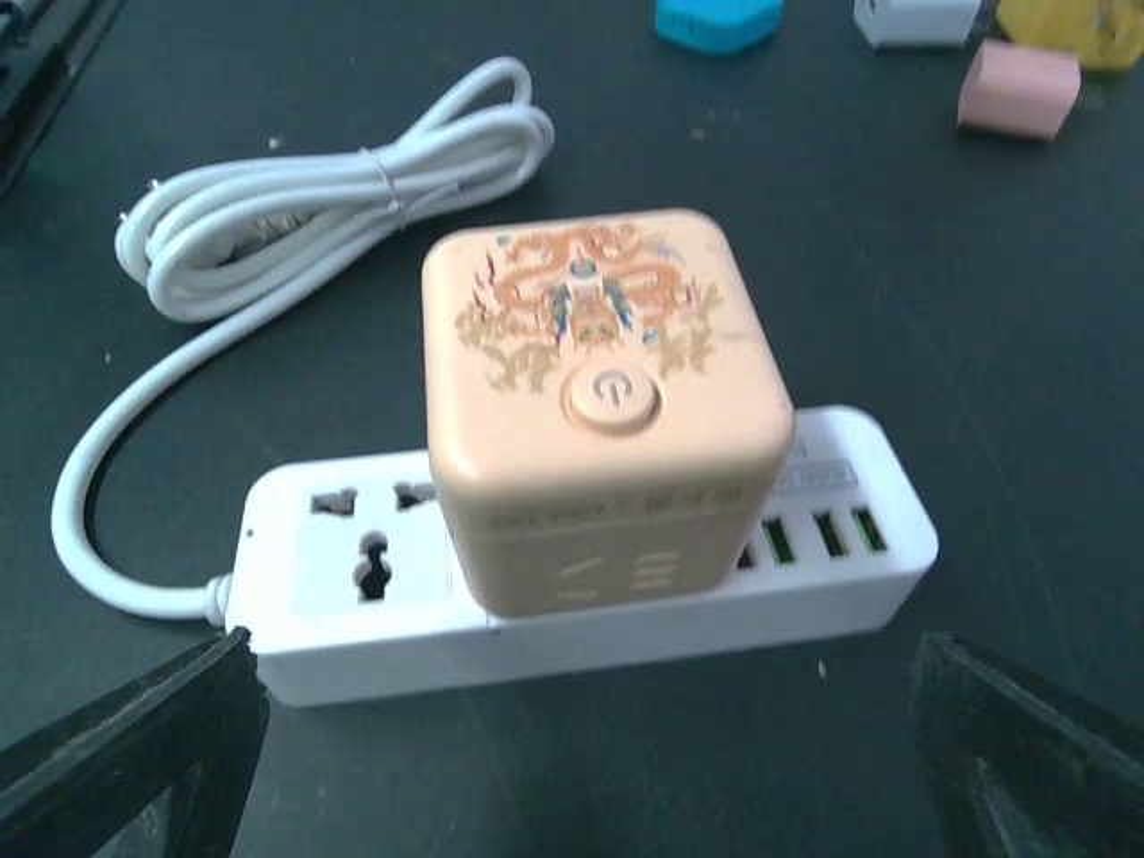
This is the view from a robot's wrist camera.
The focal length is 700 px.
Which way in the image would the beige cube socket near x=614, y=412 need to slide to cover the white power strip, left or right?
(A) right
(B) left
Answer: A
If some code reports x(the white power strip) > x(the beige cube socket) for this photo, which way across the image, left or right, does its x-axis run?
(A) left
(B) right
Answer: B
If the camera moved only as far as the white power strip is away, would it still fall short of the beige cube socket?
(A) no
(B) yes
Answer: A
